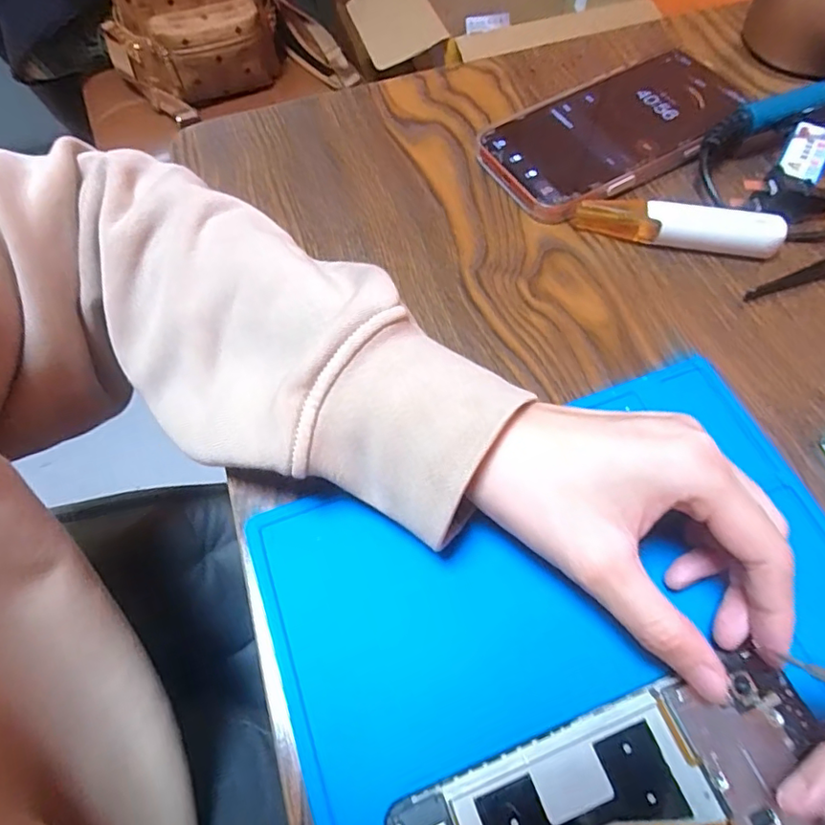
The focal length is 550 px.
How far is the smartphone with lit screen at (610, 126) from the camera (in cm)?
34.0
